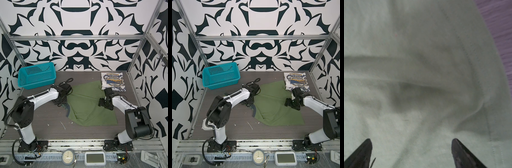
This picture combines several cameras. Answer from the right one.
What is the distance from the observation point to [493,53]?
0.318 feet

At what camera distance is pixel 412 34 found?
0.094m

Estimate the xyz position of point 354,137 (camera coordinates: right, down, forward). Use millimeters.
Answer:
(-97, 66, 120)

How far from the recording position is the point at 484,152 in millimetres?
119

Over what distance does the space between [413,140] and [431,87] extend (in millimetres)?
63

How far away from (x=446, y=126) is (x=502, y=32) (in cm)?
9.5

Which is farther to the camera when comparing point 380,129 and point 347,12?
point 380,129

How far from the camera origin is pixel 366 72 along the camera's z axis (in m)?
0.101

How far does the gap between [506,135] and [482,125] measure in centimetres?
2.4

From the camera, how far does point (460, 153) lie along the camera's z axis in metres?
0.082

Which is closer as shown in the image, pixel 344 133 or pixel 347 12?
pixel 347 12

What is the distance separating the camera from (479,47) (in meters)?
0.096

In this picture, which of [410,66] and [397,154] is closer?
[410,66]

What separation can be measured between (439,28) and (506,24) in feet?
0.173

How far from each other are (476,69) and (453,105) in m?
0.039

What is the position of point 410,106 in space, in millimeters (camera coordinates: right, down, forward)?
(-20, 23, 110)

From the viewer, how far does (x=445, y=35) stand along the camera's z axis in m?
0.094

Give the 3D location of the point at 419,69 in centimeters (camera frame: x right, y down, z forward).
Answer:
(-0.9, -1.4, 10.1)

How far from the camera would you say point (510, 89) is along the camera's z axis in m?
0.103

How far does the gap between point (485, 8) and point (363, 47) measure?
0.375 feet

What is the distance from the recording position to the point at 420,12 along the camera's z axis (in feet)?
0.294
